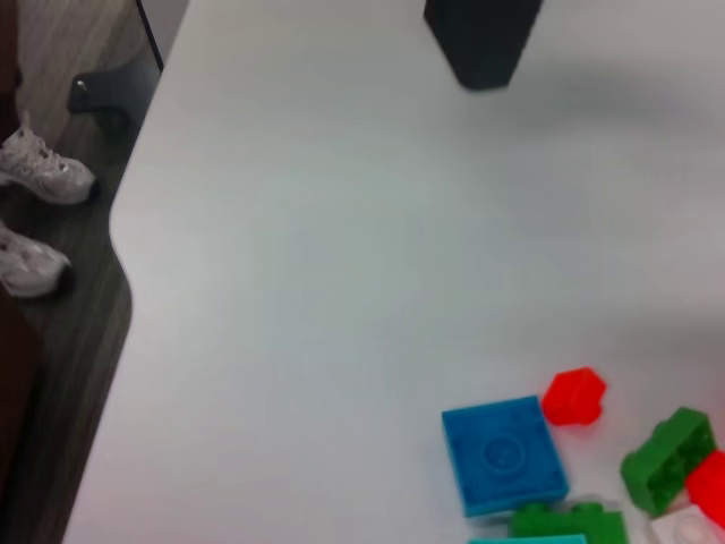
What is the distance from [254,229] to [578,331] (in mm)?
137

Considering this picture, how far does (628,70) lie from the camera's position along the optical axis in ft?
1.095

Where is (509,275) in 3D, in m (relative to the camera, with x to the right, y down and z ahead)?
(0.054, 0.000, 0.266)

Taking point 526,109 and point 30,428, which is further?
point 30,428

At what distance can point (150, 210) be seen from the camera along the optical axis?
0.301 m

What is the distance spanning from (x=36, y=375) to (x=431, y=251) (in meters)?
1.059

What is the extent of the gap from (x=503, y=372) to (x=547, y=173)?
0.328ft

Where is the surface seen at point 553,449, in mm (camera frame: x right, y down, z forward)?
(56, 53, 212)

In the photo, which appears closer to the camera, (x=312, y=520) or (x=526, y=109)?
(x=312, y=520)

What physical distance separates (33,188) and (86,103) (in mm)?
196

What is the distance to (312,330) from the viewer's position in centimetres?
25.8

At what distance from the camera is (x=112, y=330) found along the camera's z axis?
1.194 meters

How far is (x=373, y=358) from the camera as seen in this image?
0.249 m

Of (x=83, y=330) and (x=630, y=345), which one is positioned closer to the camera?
(x=630, y=345)

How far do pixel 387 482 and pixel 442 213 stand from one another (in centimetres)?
11.6

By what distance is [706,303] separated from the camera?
25.3 cm

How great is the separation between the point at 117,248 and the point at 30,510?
0.896 m

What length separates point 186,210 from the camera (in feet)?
0.981

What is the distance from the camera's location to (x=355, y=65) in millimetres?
352

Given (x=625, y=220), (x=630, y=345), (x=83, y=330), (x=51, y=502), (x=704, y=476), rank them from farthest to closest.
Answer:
(x=83, y=330) > (x=51, y=502) > (x=625, y=220) > (x=630, y=345) > (x=704, y=476)

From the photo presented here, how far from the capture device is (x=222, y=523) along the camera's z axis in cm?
21.8

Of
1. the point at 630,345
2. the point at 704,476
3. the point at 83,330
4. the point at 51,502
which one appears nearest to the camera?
the point at 704,476

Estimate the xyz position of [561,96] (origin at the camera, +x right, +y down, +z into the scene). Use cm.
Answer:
(9.1, -8.4, 32.6)
